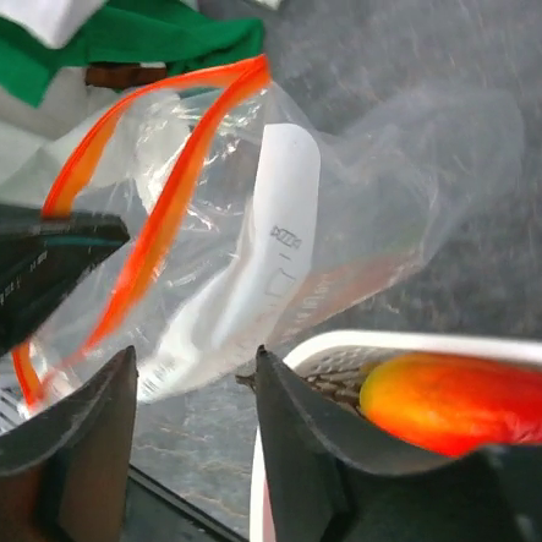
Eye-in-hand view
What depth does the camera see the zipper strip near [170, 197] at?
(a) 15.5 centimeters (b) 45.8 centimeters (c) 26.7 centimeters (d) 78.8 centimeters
(a) 15.5 centimeters
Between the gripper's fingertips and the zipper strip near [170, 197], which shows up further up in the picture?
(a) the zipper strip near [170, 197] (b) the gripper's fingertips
(a) the zipper strip near [170, 197]
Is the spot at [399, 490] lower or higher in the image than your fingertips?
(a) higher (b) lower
(b) lower
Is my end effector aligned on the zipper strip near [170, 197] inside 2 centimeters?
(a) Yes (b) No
(b) No
